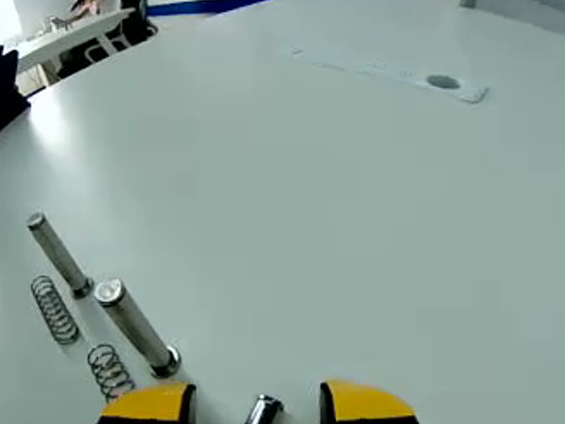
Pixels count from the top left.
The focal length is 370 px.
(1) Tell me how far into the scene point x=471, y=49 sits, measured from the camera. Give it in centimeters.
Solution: 45cm
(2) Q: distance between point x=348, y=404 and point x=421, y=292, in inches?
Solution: 4in
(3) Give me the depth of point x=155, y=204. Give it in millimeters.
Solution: 249mm
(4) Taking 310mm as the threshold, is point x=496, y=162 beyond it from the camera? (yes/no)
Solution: no
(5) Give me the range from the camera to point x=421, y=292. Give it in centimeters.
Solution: 17cm
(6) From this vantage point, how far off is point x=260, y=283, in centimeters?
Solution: 18cm
